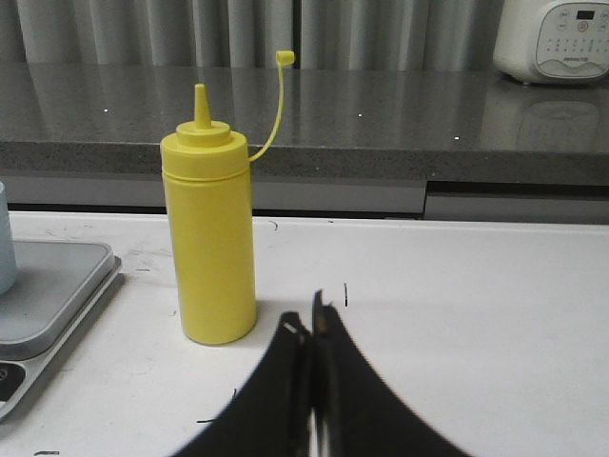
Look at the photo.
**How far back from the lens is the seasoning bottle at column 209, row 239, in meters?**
Depth: 0.335 meters.

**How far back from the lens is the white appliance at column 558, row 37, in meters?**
Depth: 0.846 meters.

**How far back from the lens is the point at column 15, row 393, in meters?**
Depth: 0.310 meters.

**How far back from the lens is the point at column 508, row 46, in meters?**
Depth: 0.931 meters.

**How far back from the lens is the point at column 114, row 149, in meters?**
Depth: 0.565 meters.

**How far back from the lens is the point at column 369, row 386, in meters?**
Depth: 0.078 meters.

